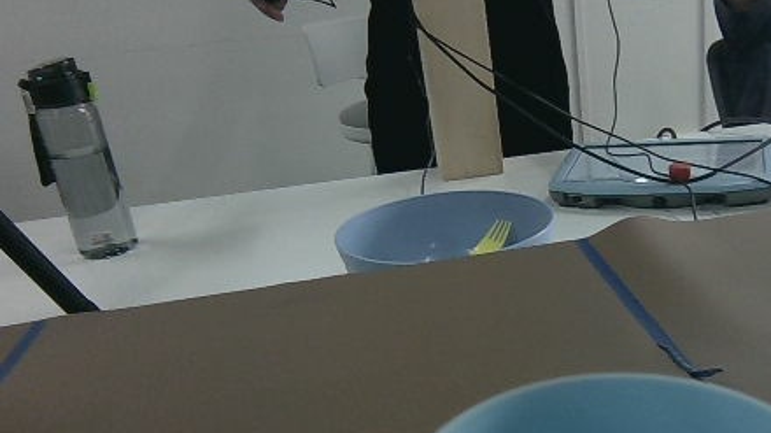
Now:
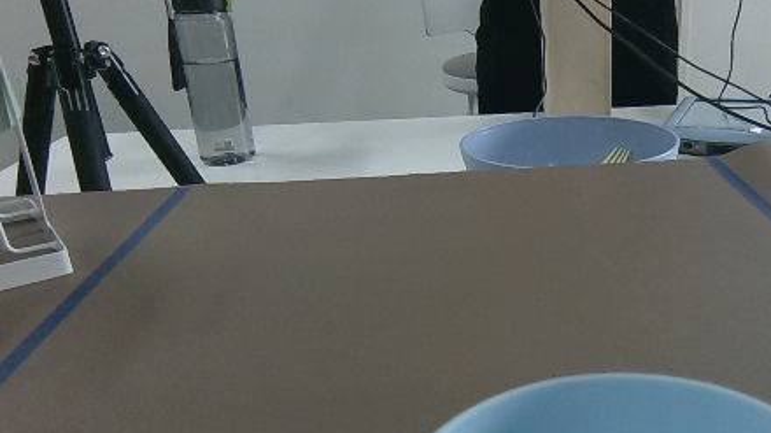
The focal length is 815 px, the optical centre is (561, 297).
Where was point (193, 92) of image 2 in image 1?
[63, 185]
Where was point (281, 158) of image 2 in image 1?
[166, 245]
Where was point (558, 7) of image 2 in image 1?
[439, 69]
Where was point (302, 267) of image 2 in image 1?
[157, 420]
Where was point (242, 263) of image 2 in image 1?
[95, 421]
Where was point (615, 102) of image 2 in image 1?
[507, 153]
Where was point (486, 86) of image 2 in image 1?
[378, 142]
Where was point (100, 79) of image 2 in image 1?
out of view
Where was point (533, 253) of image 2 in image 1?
[397, 379]
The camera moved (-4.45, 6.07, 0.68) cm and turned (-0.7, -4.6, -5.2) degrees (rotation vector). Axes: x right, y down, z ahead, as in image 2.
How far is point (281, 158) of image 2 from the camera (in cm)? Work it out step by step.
Match in image 1: (166, 245)
Lens distortion: small
Without the rotation = (166, 245) rotated by (0.7, 4.6, 5.2) degrees = (250, 205)
Parallax in y = 205 - 158 = 47 px
Pixels from centre = 205 - 297 = -92 px
Depth = (focal length × move down - pixels from centre × move ahead) / parallax = (815 × 6.07 - (-92) × 0.68) / 47 = (4947.05 - (-62.56)) / 47 = 5009.61 / 47 = 106.6 cm
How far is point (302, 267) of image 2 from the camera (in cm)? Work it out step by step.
Match in image 1: (157, 420)
Lens distortion: small
Without the rotation = (157, 420) rotated by (0.7, 4.6, 5.2) degrees = (227, 373)
Parallax in y = 373 - 267 = 106 px
Pixels from centre = 373 - 297 = 76 px
Depth = (focal length × move down - pixels from centre × move ahead) / parallax = (815 × 6.07 - 76 × 0.68) / 106 = (4947.05 - 51.68) / 106 = 4895.37 / 106 = 46.2 cm
